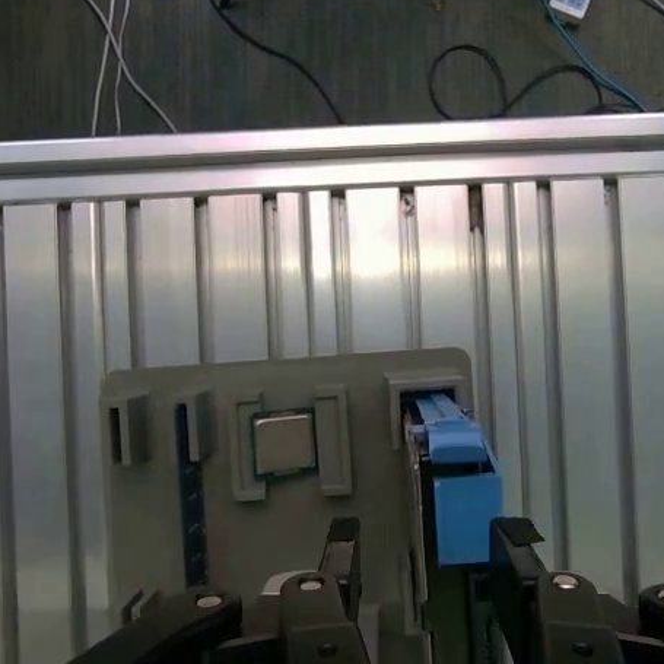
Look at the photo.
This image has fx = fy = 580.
<question>Which is farther from the spot the photo was taken from, the small square silver chip at <280, 442> or the disk at <456, 477>?
A. the small square silver chip
B. the disk</question>
<answer>A</answer>
<question>The small square silver chip at <280, 442> to the disk at <456, 477>, how far?
A. 24cm
B. 16cm
C. 11cm
D. 8cm</question>
<answer>B</answer>
<question>Tell me the width of the small square silver chip at <280, 442> in the real world. (Unit: cm) Round it.</question>
<answer>3cm</answer>
